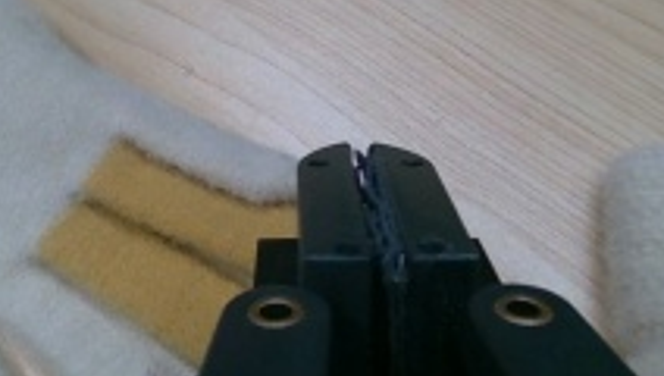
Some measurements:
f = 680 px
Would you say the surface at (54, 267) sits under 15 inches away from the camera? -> yes
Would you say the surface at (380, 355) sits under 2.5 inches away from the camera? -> no
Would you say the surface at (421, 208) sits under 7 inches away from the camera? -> yes
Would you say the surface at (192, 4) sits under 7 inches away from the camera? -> no
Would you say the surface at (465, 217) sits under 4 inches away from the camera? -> no
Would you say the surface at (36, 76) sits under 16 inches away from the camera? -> yes
